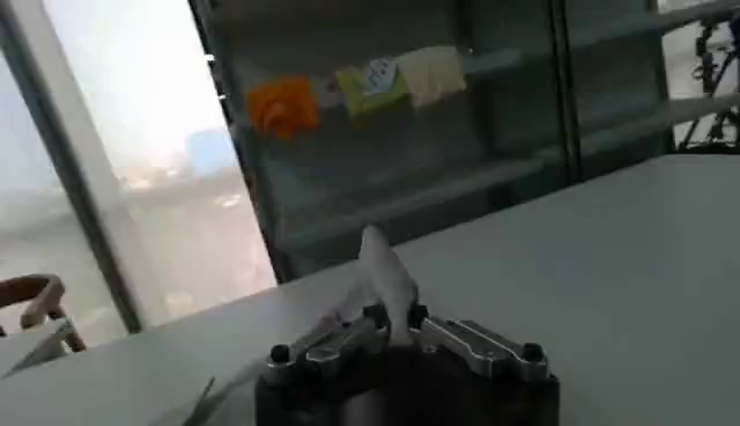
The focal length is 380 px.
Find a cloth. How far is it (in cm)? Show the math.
Position in the image: (430, 67)
Endpoints: (424, 49), (442, 97)
Size in pixels = √((442 − 424)² + (97 − 49)²) = 51 px
Physical size ≈ 14.9 cm
Depth = focal length × physical size / size in pixels = 380 × 14.9 / 51 = 111.0 cm
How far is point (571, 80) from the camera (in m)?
1.137
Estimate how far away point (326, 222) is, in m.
1.180
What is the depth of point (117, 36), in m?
1.421
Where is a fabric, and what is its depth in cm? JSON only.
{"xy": [365, 100], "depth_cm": 109.1}
